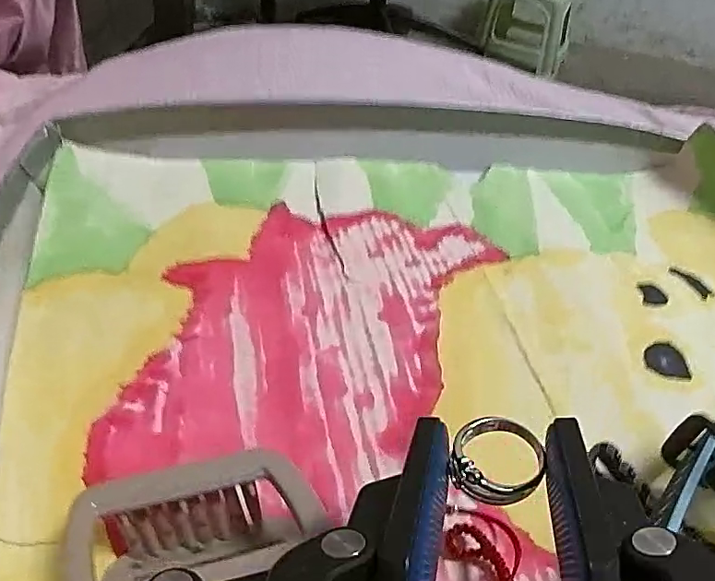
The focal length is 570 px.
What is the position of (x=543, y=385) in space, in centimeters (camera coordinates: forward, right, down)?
(18.6, 6.3, 3.3)

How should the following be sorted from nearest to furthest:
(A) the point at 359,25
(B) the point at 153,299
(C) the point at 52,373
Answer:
(C) the point at 52,373 → (B) the point at 153,299 → (A) the point at 359,25

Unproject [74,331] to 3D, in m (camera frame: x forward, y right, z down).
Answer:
(0.181, -0.100, 0.014)

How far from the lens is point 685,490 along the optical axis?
4.84 inches

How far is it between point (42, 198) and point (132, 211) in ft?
0.134

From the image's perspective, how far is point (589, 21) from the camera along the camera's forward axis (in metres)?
1.834

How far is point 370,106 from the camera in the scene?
257 mm

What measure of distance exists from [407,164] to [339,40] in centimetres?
19.1

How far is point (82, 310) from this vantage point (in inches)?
7.38

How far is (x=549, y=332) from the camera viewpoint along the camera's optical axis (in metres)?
0.205

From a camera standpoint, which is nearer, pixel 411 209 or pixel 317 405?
pixel 317 405

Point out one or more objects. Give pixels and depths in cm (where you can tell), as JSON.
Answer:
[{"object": "cartoon liner", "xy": [339, 295], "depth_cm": 20.6}, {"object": "white comb-like clip", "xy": [183, 526], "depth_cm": 12.7}, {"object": "silver ring", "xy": [496, 466]}]

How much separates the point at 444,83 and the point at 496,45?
150.9 centimetres

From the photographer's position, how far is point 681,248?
0.254 meters

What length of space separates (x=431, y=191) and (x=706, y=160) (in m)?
0.164

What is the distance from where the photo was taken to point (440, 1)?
1.801m

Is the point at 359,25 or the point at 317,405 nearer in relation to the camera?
the point at 317,405

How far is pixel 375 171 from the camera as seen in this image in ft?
0.851
